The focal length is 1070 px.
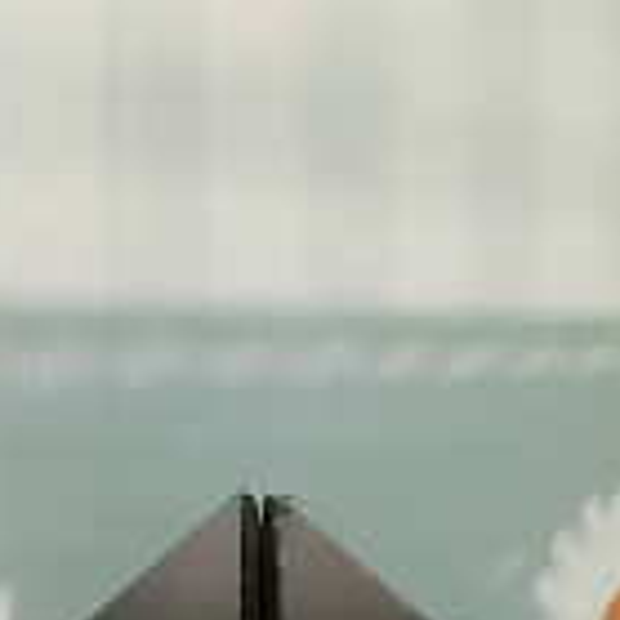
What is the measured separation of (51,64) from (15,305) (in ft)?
0.258

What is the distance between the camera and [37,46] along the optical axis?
13.57 inches

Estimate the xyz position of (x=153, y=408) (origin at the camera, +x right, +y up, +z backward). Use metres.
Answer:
(-0.052, -0.033, -0.357)

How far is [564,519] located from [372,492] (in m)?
0.096

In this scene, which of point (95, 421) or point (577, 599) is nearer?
point (95, 421)

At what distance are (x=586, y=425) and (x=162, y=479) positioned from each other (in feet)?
0.638

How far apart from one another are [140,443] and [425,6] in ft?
0.685

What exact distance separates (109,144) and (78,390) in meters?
0.082

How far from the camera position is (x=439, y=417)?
418 mm

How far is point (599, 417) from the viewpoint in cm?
46.1

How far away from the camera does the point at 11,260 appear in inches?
13.22

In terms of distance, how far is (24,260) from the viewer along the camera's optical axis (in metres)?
0.338

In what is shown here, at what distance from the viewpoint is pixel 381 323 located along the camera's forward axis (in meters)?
0.407

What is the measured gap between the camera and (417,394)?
1.356 ft

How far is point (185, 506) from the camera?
36.0 centimetres

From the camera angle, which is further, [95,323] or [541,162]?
[541,162]

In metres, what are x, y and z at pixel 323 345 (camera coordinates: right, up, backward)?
(0.005, -0.013, -0.393)

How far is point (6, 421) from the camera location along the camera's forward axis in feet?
1.089

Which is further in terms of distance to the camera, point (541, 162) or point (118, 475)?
point (541, 162)

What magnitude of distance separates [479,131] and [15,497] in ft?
0.770

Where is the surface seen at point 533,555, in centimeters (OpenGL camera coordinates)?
(9.1, -10.0, -43.5)
